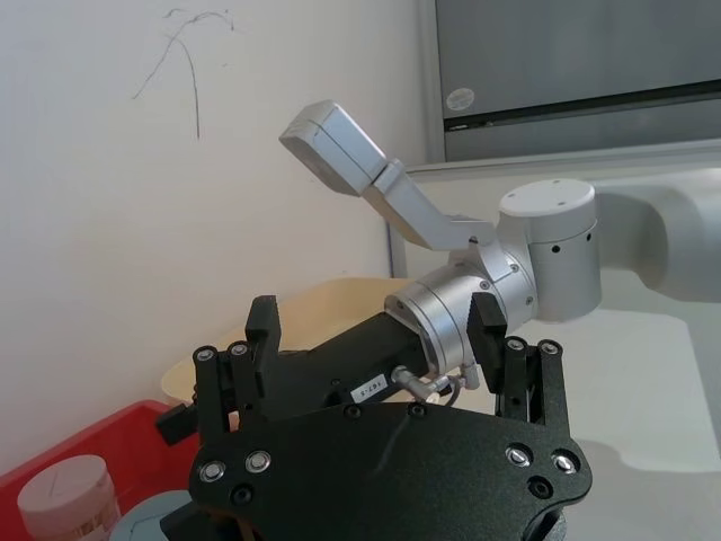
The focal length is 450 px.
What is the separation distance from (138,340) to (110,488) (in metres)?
0.182

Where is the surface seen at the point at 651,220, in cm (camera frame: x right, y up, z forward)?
(17.5, 3.1, 26.3)

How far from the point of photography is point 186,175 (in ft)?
1.565

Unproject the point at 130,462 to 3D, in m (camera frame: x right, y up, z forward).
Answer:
(-0.199, -0.165, 0.381)

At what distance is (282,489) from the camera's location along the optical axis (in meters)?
0.104

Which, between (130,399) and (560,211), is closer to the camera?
(560,211)

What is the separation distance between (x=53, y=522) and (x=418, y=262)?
723mm

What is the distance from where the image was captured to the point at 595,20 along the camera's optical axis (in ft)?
2.686

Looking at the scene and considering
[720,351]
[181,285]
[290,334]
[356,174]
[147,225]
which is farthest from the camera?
[720,351]

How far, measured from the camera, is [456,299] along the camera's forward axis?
0.260m

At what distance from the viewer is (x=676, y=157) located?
67.2 centimetres

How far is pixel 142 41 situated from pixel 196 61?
0.064 metres

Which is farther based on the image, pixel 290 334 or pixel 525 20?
pixel 525 20

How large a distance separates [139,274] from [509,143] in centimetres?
79.4

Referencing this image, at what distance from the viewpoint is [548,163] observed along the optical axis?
2.422ft

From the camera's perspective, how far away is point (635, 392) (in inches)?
17.63

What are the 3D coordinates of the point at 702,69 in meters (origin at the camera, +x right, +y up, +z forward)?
(0.608, 0.359, 0.779)

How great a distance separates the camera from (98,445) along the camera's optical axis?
0.358 meters

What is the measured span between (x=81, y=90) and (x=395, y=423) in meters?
0.406

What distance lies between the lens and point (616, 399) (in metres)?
0.442

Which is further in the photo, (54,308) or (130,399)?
(130,399)

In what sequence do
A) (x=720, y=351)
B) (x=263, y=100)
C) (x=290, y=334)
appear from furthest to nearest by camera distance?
(x=720, y=351), (x=290, y=334), (x=263, y=100)

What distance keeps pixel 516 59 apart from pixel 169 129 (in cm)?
73.5
